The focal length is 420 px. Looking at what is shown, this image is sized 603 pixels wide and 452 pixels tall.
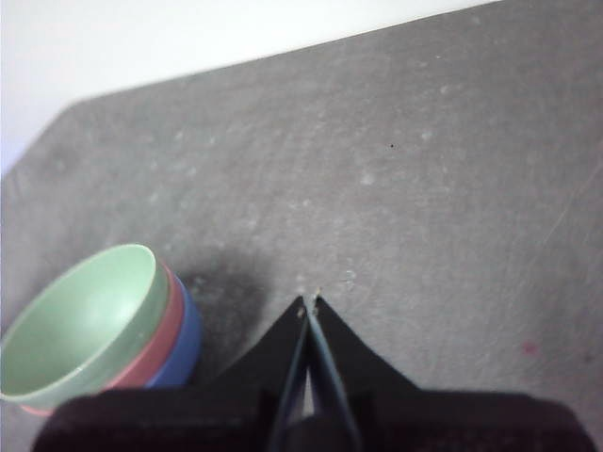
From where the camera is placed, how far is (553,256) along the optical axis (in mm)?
351

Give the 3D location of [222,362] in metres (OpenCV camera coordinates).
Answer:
(-0.081, 0.129, 0.400)

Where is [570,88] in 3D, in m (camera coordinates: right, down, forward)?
(0.282, -0.148, 0.460)

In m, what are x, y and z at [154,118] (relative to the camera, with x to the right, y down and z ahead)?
(-0.277, -0.192, 0.766)

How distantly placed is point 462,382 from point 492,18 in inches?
20.10

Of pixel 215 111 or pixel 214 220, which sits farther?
pixel 215 111

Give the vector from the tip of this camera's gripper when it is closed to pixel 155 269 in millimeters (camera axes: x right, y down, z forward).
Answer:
(-122, 10, 205)

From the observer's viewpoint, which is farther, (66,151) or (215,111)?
(66,151)

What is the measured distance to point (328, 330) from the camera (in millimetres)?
105

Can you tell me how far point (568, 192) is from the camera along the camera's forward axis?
38.2 cm

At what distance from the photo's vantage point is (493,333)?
1.084ft

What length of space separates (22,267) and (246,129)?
37.8 cm

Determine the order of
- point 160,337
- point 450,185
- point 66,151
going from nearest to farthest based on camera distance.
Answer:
point 160,337 < point 450,185 < point 66,151

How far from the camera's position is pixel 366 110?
56.5 cm

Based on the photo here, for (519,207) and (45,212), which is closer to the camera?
(519,207)

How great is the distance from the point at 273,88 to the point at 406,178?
12.83 inches

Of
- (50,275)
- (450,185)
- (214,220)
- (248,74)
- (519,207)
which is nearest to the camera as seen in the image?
(519,207)

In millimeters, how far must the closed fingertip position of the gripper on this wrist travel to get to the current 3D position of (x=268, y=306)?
295

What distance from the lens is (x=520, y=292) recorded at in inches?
13.47

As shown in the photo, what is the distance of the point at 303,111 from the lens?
614 mm

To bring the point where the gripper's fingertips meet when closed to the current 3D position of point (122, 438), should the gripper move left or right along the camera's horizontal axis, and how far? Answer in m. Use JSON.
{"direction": "left", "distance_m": 0.023}

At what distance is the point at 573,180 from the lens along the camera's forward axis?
1.272 feet

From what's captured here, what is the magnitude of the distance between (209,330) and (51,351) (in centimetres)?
13.9

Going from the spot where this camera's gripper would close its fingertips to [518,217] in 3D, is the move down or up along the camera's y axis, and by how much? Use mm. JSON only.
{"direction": "up", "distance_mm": 33}

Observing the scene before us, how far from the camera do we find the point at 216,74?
2.604ft

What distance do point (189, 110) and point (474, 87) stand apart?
1.524ft
